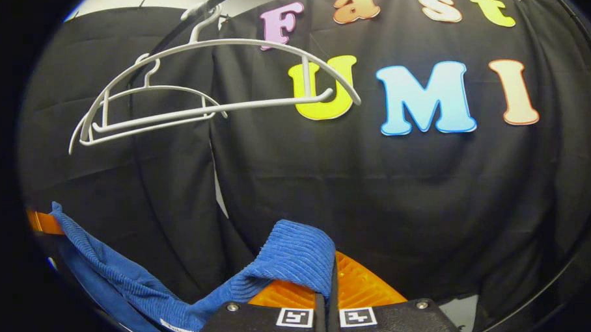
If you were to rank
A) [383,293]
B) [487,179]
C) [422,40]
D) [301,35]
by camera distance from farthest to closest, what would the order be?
[301,35] > [422,40] > [487,179] > [383,293]

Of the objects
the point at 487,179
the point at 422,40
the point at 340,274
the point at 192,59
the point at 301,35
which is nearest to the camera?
the point at 340,274

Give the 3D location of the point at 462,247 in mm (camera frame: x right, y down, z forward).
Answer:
(622, 375, 549)

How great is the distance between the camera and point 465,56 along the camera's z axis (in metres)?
0.481

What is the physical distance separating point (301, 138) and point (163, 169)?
70.5 centimetres

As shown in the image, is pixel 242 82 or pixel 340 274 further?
pixel 242 82

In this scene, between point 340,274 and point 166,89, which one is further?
point 166,89

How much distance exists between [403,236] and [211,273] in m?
0.968

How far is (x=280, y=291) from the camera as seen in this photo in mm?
90

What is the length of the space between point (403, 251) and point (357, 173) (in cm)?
39.5

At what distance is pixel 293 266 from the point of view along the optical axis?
0.340ft

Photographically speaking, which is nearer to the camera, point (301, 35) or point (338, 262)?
point (338, 262)

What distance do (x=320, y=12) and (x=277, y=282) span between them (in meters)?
1.191

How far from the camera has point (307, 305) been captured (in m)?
0.077

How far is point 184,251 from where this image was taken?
0.873 meters

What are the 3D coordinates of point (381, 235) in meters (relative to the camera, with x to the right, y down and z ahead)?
(0.315, 0.303, 0.698)

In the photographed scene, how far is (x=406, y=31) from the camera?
0.591 meters

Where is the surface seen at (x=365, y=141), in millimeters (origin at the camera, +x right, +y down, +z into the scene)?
(258, -104, 737)

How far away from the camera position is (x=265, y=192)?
0.957 m

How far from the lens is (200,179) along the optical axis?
1007 mm

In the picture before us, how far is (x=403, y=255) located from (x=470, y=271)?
394 mm

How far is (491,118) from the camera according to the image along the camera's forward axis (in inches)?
18.50

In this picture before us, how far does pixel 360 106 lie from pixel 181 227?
3.401 ft
